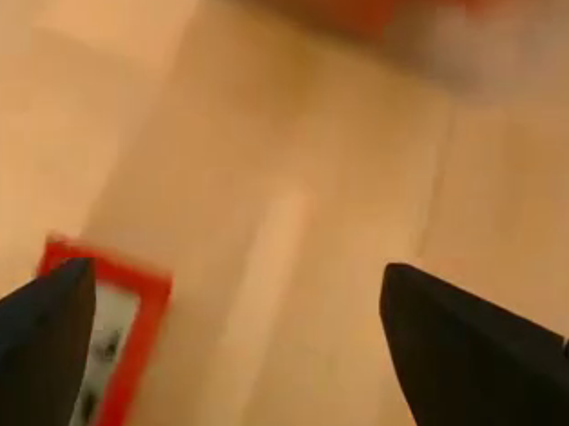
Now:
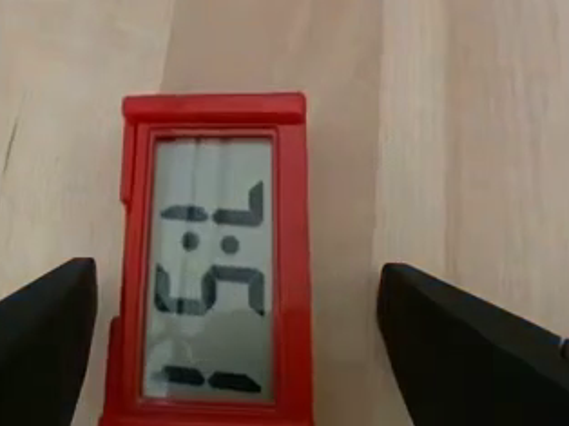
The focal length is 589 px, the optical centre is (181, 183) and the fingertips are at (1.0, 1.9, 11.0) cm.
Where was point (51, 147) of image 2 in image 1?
out of view
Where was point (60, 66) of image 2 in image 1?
[14, 187]
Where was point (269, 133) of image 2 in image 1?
[139, 294]
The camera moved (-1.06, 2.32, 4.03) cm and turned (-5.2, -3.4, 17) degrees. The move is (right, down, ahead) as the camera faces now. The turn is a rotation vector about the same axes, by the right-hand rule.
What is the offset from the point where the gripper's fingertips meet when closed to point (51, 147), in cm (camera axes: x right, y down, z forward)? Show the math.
Match in image 1: out of view, so can't triangulate
Depth ≈ 12.2 cm
Right of the camera = (x - centre x) × depth / focal length = (51 - 181) × 12.2 / 589 = -2.7 cm
Down from the camera = (y - centre y) × depth / focal length = (147 - 183) × 12.2 / 589 = -0.7 cm
From the fingertips = (right, down, depth) - fingertips = (-2.7, -0.7, 12.2) - (1.0, 1.9, 11.0) = (-3.7, -2.6, 1.2) cm
Between the fingers? no
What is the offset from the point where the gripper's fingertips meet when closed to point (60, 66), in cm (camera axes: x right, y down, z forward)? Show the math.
Match in image 1: (14, 187)
Lens distortion: small
Corrected for the turn = (14, 187) rotated by (5.2, 3.4, -17) degrees = (51, 177)
Shift in y = 177 - 66 = 111 px
Pixels from centre = 177 - 183 = -6 px
Depth = (focal length × move down - pixels from centre × move ahead) / shift = (589 × 2.32 - (-6) × 4.03) / 111 = (1366.48 - (-24.18)) / 111 = 1390.66 / 111 = 12.5 cm
Right of the camera = (x - centre x) × depth / focal length = (60 - 181) × 12.5 / 589 = -2.6 cm
Down from the camera = (y - centre y) × depth / focal length = (66 - 183) × 12.5 / 589 = -2.5 cm
From the fingertips = (right, down, depth) - fingertips = (-2.6, -2.5, 12.5) - (1.0, 1.9, 11.0) = (-3.6, -4.4, 1.5) cm
Between the fingers? no
